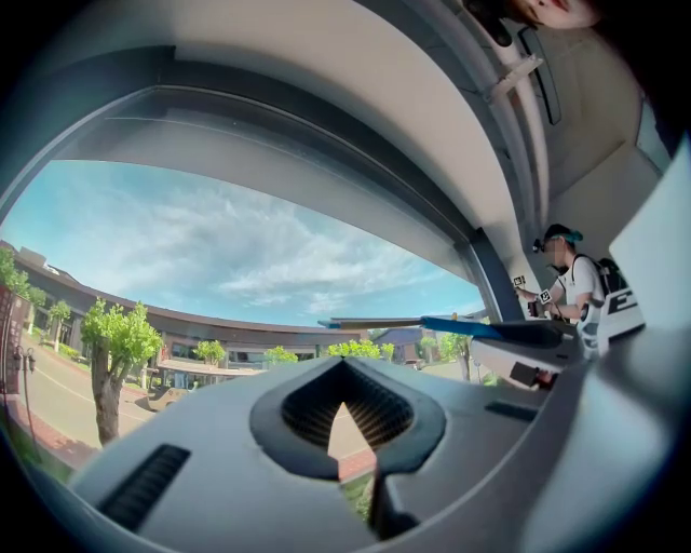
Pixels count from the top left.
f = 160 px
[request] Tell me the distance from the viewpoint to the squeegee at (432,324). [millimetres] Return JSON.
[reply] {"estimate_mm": 181}
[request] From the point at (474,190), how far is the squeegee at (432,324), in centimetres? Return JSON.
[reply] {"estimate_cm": 80.7}
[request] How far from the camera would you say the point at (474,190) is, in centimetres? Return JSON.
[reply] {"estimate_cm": 59.0}
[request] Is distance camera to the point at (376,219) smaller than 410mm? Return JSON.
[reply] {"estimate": false}
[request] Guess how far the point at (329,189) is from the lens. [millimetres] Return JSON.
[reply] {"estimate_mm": 562}
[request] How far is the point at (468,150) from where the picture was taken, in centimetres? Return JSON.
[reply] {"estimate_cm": 42.8}
